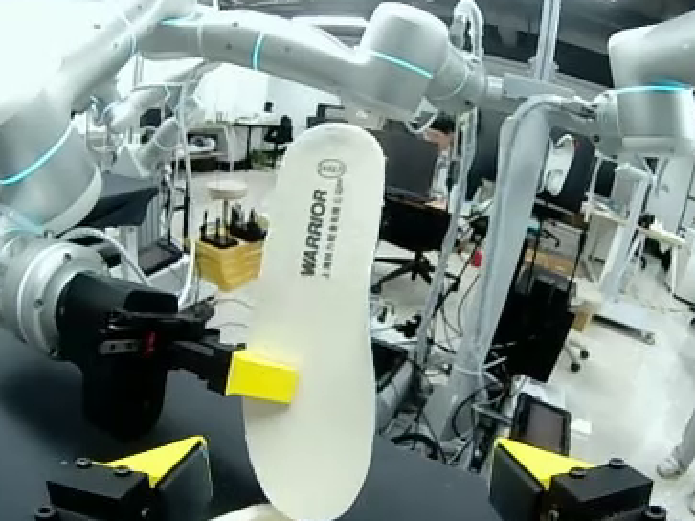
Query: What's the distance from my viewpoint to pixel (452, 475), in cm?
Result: 35.2 centimeters
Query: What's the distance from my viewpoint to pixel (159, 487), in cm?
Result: 7.2 centimeters
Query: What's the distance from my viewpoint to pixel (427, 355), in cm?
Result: 136.3 centimeters
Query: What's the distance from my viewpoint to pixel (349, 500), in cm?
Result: 21.2 centimeters
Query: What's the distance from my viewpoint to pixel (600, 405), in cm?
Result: 171.2 centimeters
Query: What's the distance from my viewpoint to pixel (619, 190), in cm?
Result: 299.2 centimeters
